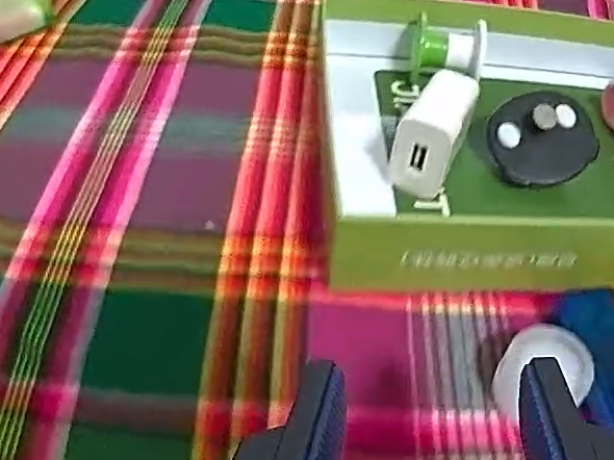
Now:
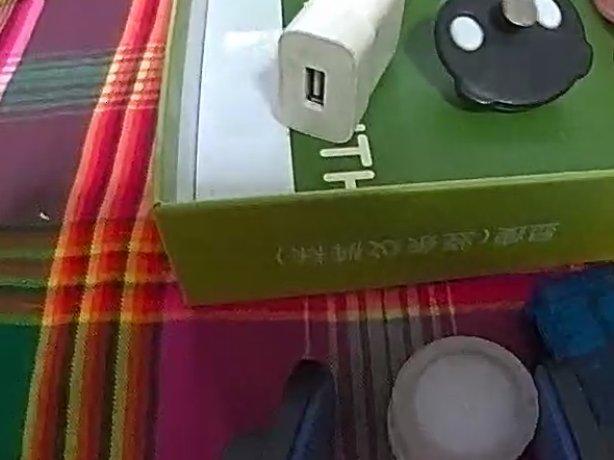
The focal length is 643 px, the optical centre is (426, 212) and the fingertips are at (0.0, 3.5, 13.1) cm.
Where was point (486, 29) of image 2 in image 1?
[522, 131]
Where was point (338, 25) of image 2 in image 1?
[440, 117]
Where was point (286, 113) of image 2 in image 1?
[393, 174]
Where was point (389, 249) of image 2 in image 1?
[472, 261]
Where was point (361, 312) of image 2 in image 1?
[445, 305]
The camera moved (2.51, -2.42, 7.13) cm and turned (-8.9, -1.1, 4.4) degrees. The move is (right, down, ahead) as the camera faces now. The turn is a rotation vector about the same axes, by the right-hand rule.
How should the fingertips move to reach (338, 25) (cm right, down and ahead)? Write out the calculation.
Match in image 1: (440, 117)
Lens distortion: small
With the camera's turn undone = (440, 117) rotated by (8.9, 1.1, -4.4) degrees = (442, 10)
Disparity in x = 442 − 338 = 104 px
Pixels from centre = 442 − 426 = 16 px
Depth = (focal length × move right − pixels from centre × move ahead) / disparity = (643 × 2.51 − 16 × 7.13) / 104 = (1613.93 − 114.08) / 104 = 1499.85 / 104 = 14.4 cm
Right of the camera = (x − centre x) × depth / focal length = (338 − 426) × 14.4 / 643 = -2.0 cm
Down from the camera = (y − centre y) × depth / focal length = (25 − 212) × 14.4 / 643 = -4.2 cm
From the fingertips = (right, down, depth) − fingertips = (-2.0, -4.2, 14.4) − (0.0, 3.5, 13.1) = (-2.0, -7.7, 1.3) cm
If I closed now, would that point be between the fingertips? no
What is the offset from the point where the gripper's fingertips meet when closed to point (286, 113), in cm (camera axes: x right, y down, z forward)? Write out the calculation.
Match in image 1: (393, 174)
Lens distortion: small
With the camera's turn undone = (393, 174) rotated by (8.9, 1.1, -4.4) degrees = (398, 74)
Disparity in x = 398 − 286 = 112 px
Pixels from centre = 398 − 426 = -28 px
Depth = (focal length × move right − pixels from centre × move ahead) / disparity = (643 × 2.51 − (-28) × 7.13) / 112 = (1613.93 − (-199.64)) / 112 = 1813.57 / 112 = 16.2 cm
Right of the camera = (x − centre x) × depth / focal length = (286 − 426) × 16.2 / 643 = -3.5 cm
Down from the camera = (y − centre y) × depth / focal length = (113 − 212) × 16.2 / 643 = -2.5 cm
From the fingertips = (right, down, depth) − fingertips = (-3.5, -2.5, 16.2) − (0.0, 3.5, 13.1) = (-3.5, -6.0, 3.1) cm
If I closed now, would that point be between the fingertips? no
